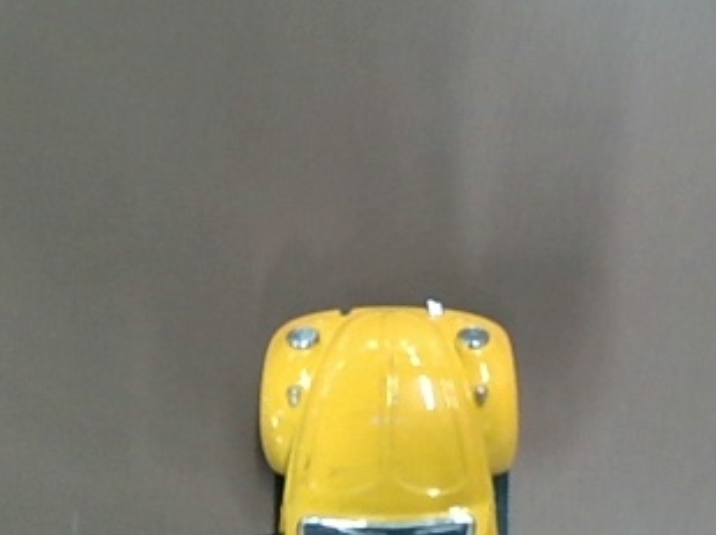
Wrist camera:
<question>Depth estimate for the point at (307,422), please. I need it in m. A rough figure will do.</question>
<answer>Roughly 0.15 m</answer>
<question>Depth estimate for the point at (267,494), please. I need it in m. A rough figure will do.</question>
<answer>Roughly 0.18 m</answer>
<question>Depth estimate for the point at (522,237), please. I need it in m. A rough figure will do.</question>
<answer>Roughly 0.17 m</answer>
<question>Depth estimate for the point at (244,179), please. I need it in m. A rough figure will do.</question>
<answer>Roughly 0.18 m</answer>
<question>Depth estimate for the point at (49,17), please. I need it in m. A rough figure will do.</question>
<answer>Roughly 0.18 m</answer>
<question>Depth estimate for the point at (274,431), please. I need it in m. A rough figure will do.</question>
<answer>Roughly 0.16 m</answer>
